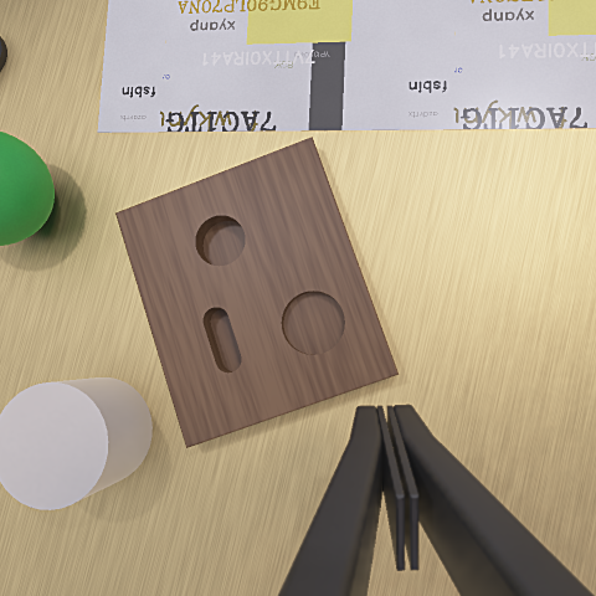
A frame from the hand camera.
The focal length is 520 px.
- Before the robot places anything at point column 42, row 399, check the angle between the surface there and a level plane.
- 0 degrees.
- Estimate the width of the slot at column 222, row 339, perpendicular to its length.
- 0.009 m.
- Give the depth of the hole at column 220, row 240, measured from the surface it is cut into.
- 0.008 m.
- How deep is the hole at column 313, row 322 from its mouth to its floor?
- 0.004 m.
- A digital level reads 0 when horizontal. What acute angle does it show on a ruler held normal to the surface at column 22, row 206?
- 15 degrees.
